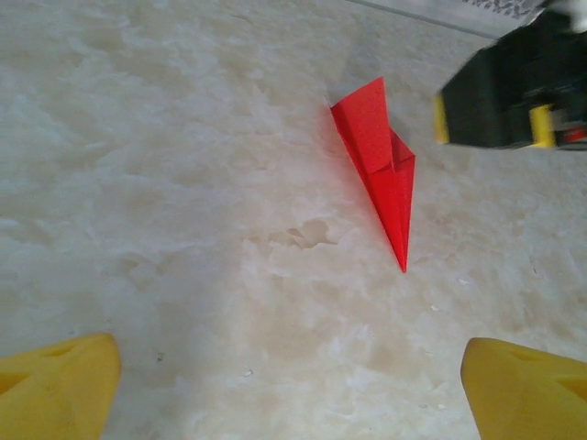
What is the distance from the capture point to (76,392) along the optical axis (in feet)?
0.26

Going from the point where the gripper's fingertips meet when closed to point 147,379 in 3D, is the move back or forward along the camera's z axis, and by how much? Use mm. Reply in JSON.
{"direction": "forward", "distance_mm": 123}

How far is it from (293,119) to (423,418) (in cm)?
29.7

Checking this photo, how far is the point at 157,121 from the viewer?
321 mm

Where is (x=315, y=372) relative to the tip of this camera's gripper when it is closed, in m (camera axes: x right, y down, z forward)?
(0.019, 0.071, 0.160)

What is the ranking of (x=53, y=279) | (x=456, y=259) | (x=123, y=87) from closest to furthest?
(x=53, y=279), (x=123, y=87), (x=456, y=259)

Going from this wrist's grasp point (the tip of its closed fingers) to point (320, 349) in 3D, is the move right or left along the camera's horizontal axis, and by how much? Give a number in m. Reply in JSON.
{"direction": "right", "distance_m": 0.023}

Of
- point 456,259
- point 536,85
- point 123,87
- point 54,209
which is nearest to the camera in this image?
point 536,85

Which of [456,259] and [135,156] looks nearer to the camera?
[135,156]

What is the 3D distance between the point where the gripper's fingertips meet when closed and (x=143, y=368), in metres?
0.16

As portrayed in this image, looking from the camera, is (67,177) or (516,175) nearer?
(67,177)

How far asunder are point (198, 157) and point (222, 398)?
19.4cm

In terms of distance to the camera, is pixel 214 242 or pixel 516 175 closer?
pixel 214 242

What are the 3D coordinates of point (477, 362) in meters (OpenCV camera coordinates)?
(0.047, 0.034, 0.088)

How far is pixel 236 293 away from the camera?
26.4 centimetres

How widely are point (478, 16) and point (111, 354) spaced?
2.862 ft

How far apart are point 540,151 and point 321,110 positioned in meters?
0.38

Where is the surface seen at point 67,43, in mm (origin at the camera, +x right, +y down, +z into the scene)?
(-204, -167, 331)

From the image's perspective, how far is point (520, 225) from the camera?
43.1cm

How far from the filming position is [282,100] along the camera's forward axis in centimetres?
39.5

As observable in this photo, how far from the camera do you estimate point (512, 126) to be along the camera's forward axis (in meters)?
0.20

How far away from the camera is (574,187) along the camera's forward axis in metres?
0.53

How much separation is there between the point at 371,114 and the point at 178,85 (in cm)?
19.3

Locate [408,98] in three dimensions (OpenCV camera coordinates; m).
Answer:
(0.166, -0.170, 0.491)

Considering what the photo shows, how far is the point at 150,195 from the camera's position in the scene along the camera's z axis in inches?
11.06

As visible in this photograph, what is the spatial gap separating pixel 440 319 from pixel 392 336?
0.188 feet

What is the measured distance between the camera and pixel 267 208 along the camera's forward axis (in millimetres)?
313
